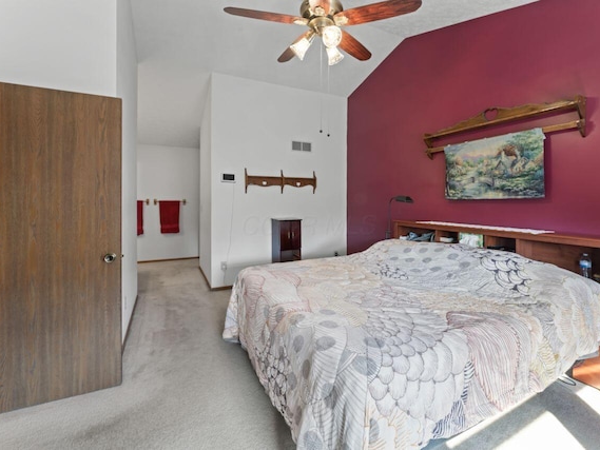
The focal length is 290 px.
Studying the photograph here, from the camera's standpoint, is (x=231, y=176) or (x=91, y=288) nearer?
(x=91, y=288)

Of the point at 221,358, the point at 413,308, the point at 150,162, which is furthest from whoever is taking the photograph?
the point at 150,162

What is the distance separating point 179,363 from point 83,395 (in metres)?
0.58

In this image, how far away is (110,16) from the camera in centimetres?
214

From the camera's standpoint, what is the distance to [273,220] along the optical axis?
13.9 feet

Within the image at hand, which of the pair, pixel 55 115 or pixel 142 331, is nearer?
pixel 55 115

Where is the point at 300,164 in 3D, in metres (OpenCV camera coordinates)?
(0.01, -0.93, 4.47)

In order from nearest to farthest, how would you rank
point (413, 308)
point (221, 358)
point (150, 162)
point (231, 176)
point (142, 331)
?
point (413, 308) < point (221, 358) < point (142, 331) < point (231, 176) < point (150, 162)

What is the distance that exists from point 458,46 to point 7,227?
12.7 ft

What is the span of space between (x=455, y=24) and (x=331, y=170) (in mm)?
2392

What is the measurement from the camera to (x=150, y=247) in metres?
6.31

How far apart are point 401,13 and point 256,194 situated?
9.40ft

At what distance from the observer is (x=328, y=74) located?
4.11 metres

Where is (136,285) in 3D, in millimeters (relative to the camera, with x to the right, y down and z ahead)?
(-2150, 792, 3905)

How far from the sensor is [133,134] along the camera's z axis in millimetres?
3380

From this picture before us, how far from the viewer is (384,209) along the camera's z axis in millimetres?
3912

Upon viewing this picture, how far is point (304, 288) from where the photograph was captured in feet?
6.22

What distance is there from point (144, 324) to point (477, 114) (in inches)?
151

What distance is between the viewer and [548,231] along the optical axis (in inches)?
86.7

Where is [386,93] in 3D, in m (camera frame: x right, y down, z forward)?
(1.16, -1.76, 3.84)

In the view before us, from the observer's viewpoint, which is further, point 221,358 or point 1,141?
point 221,358

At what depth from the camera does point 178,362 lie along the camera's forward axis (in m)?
2.25

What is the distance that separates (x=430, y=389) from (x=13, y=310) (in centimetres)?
224
